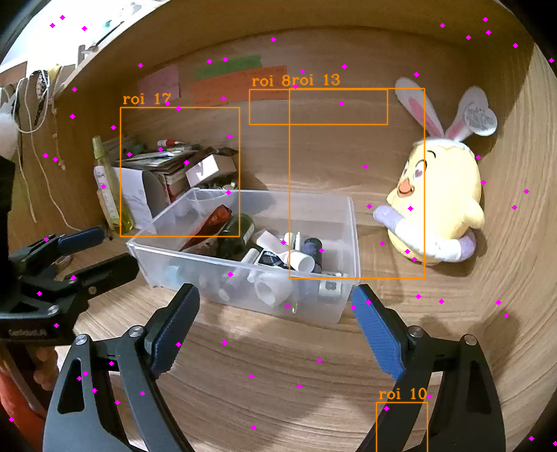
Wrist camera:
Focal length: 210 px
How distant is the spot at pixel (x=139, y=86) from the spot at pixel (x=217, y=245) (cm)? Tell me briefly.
roughly 46.9 centimeters
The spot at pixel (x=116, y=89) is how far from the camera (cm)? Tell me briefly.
36.9 centimeters or so.
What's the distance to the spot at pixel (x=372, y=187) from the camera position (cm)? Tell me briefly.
Depth: 35.8 centimeters.
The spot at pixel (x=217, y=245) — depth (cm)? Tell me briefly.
Roughly 29.1 centimeters.
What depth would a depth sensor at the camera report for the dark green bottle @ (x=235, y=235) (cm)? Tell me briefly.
About 29.0 centimeters.
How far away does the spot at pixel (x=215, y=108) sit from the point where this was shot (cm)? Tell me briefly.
Close to 36.3 centimeters.
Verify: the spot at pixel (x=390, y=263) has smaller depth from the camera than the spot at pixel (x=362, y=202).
Yes.
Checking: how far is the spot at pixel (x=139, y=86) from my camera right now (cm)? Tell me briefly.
About 36.4 centimeters from the camera.
